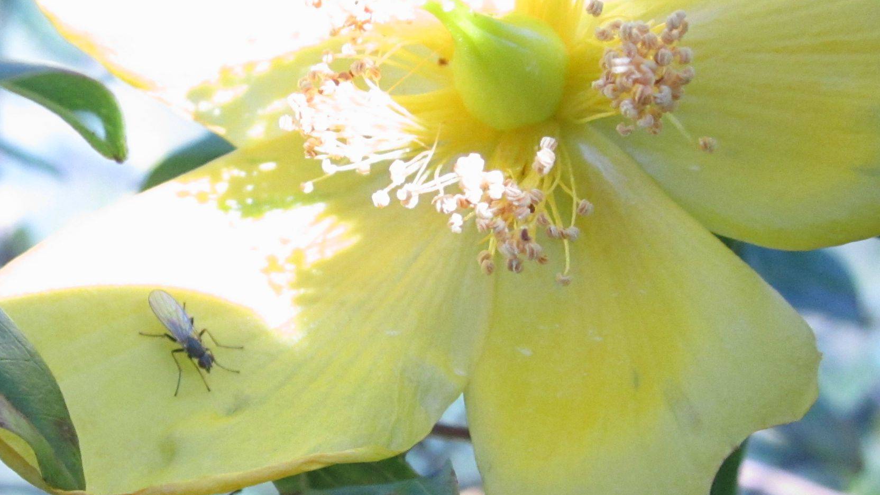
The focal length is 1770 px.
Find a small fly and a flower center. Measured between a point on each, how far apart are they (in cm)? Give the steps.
Small fly: pixel (186, 339), depth: about 10.3 cm
Flower center: pixel (504, 65), depth: about 11.0 cm
Gap in the image plane: about 2.6 cm
Depth gap = 11.0 - 10.3 = 0.7 cm
Total distance = sqrt(gap in the image plane^2 + depth gap^2) = sqrt(2.6^2 + 0.7^2) = 2.7 cm
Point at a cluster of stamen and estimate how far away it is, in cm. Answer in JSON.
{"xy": [414, 156], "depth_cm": 11.8}
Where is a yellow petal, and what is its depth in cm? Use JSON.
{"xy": [621, 427], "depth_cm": 9.7}
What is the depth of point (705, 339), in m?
0.096
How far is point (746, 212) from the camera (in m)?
0.099
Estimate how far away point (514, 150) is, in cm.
11.5
